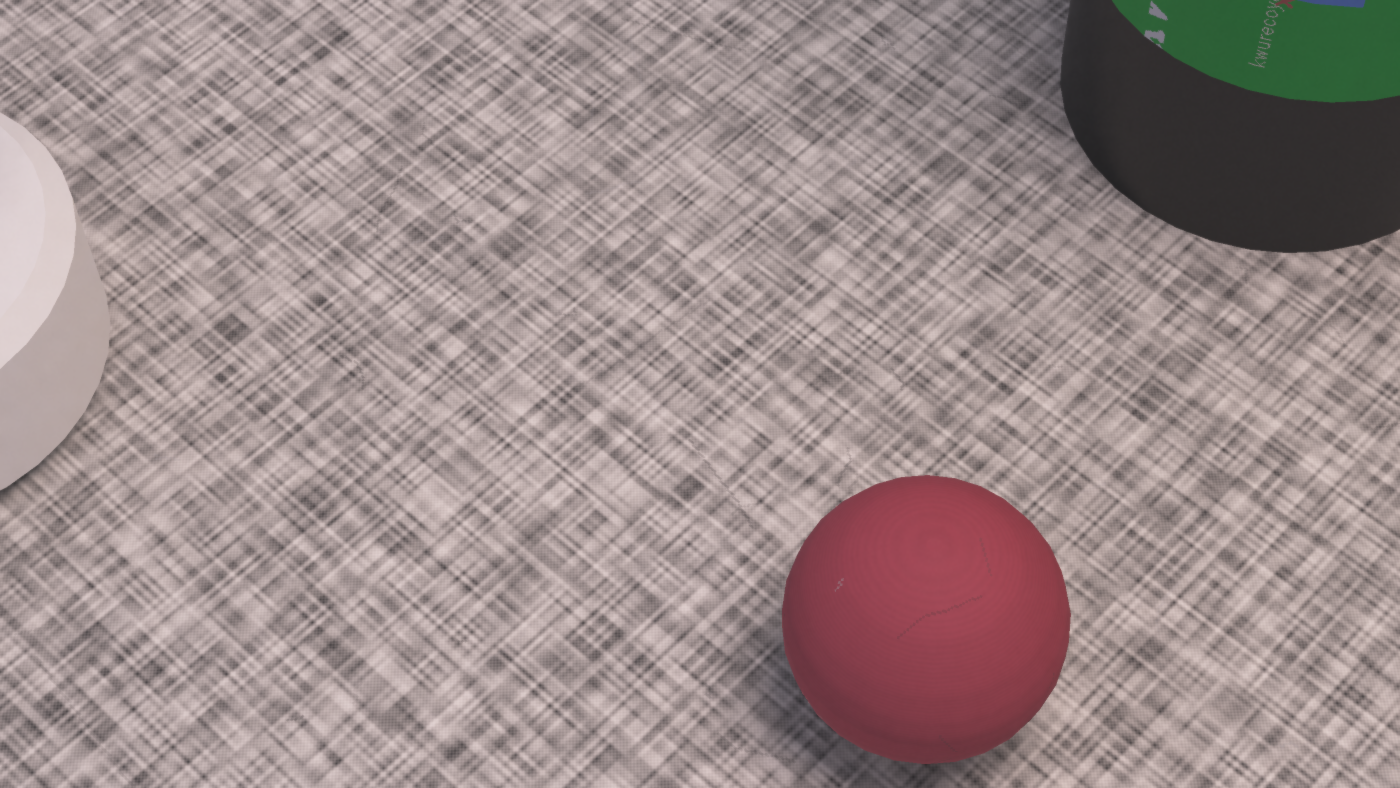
* **the ball at pixel <926, 619> z-depth (cm):** 36
* **the surface at <1162, 564> z-depth (cm):** 41
* **the surface at <38, 145> z-depth (cm):** 42
* **the surface at <841, 523> z-depth (cm):** 37
* **the surface at <666, 690> z-depth (cm):** 40
* **the surface at <1254, 48> z-depth (cm):** 41
* **point-to-point distance the ball at pixel <926, 619>–the surface at <1195, 174> (cm):** 12
